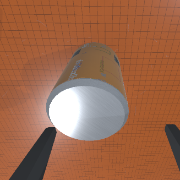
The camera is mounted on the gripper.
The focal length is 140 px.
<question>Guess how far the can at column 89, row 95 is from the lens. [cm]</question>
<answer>~10.9 cm.</answer>
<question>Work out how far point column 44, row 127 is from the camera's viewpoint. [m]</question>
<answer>~0.305 m.</answer>
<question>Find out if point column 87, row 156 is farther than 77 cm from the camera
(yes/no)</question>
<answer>No.</answer>
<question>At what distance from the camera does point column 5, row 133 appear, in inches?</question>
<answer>~12.9 in.</answer>
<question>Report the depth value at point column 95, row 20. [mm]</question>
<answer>~177 mm.</answer>
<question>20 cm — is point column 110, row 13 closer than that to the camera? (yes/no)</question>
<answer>Yes.</answer>
